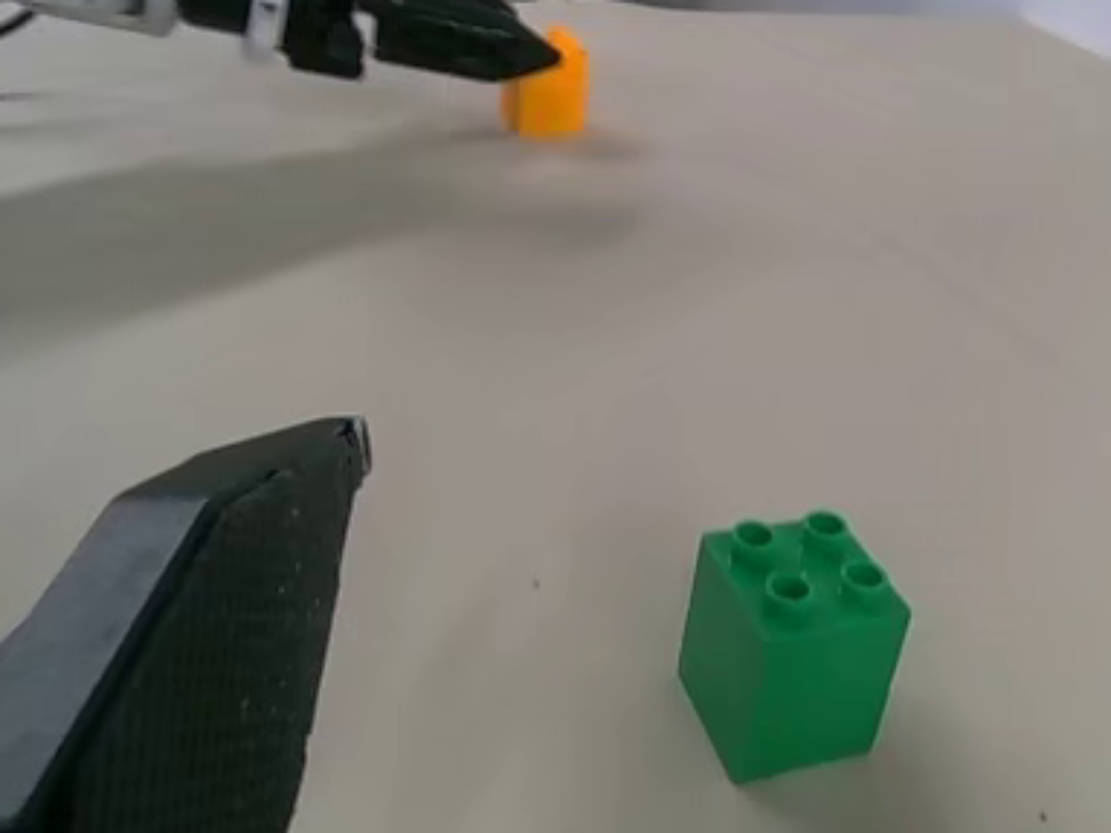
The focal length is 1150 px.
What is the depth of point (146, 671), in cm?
6.2
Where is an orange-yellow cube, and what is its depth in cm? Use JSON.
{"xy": [543, 103], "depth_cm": 50.0}
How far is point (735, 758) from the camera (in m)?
0.220
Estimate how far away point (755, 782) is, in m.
0.223
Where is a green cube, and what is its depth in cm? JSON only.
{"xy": [796, 631], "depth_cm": 20.5}
